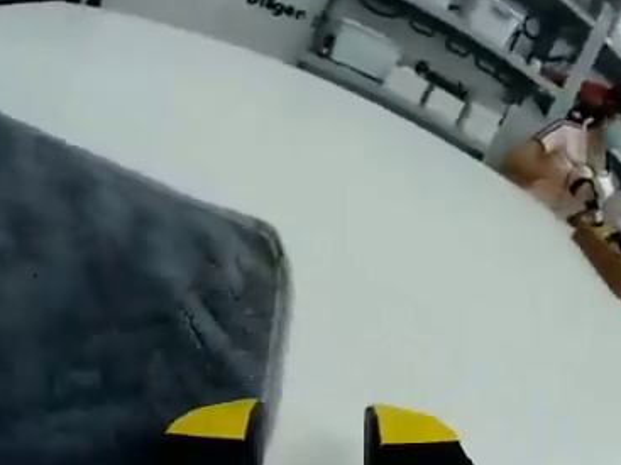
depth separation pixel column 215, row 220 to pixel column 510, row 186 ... 640 millimetres
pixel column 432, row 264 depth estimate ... 274 millimetres
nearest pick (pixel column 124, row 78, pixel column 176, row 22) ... Pixel column 124, row 78
